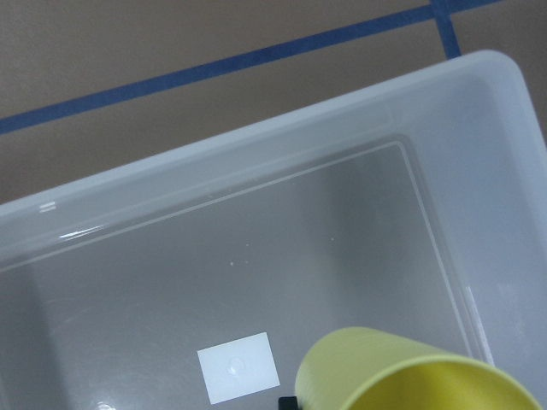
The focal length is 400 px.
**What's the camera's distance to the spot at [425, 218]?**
Approximately 25.7cm.

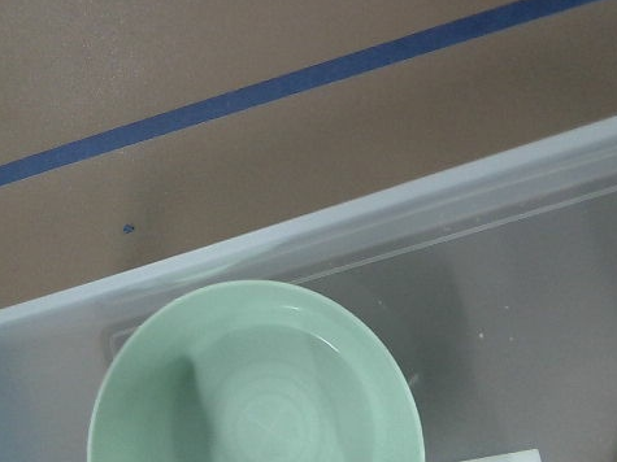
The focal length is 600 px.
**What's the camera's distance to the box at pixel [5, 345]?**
Approximately 29.3cm.

